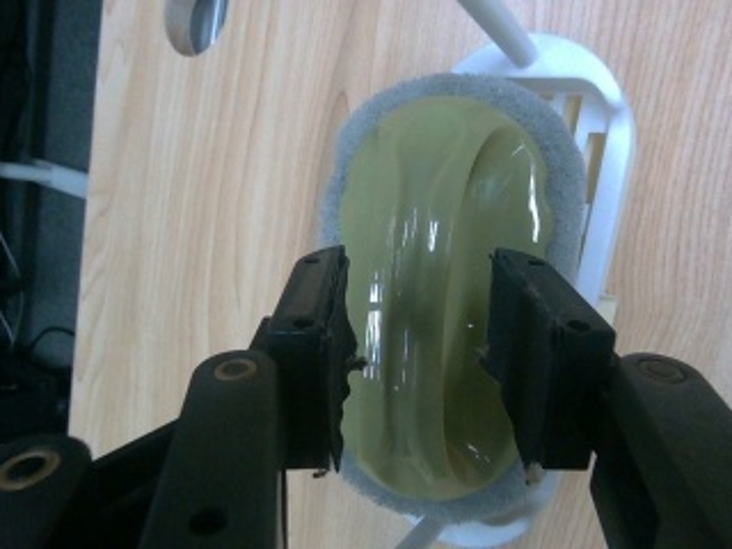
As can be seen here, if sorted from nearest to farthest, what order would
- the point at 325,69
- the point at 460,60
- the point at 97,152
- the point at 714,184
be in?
the point at 714,184 < the point at 460,60 < the point at 325,69 < the point at 97,152

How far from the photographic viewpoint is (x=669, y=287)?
15.7cm

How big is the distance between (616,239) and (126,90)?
0.902 ft

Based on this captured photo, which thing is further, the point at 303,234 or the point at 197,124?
the point at 197,124

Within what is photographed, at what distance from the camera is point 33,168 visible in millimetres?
1282

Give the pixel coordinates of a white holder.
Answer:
(605,147)

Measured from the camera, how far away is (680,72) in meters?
0.152

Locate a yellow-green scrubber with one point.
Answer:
(438, 181)

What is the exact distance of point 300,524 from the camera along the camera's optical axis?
24.2 cm

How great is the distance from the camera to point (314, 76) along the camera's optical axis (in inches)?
8.73

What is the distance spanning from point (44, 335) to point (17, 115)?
59.7 cm

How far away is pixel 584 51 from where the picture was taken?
15.0 cm

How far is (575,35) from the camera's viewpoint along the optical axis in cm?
16.7

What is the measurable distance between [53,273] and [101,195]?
48.04 inches

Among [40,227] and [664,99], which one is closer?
[664,99]

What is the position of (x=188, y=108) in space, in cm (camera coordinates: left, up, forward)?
(9.4, 8.8, 26.5)

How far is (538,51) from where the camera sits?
15.7 centimetres

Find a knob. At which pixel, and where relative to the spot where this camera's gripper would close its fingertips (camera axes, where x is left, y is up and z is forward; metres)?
(195, 21), offset (0.102, 0.143, 0.152)

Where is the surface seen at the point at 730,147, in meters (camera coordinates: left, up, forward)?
(-0.110, 0.038, 0.147)

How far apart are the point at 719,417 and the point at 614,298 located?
11.2 centimetres
